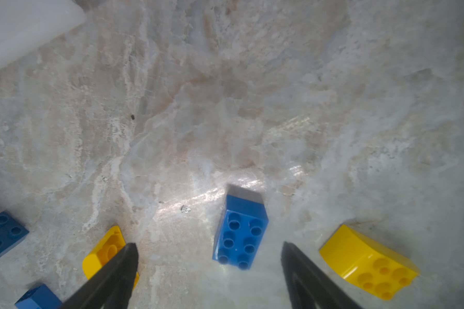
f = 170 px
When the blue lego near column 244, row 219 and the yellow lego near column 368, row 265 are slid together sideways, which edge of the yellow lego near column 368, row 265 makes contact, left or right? left
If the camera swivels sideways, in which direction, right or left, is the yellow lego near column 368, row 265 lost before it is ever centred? left
